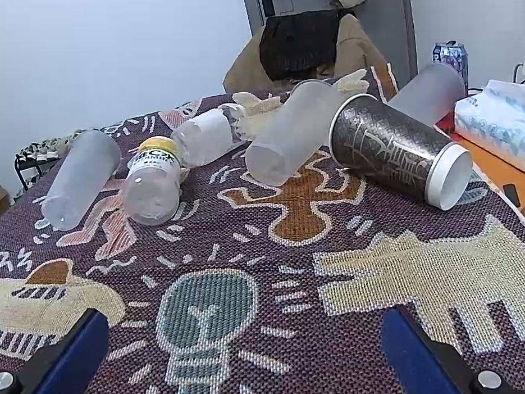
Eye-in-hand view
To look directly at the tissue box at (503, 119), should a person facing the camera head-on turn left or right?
left
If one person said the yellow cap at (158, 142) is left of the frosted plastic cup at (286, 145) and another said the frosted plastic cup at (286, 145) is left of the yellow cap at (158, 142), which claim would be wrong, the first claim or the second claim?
the second claim
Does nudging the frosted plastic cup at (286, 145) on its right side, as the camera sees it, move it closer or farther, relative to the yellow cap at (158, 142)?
closer
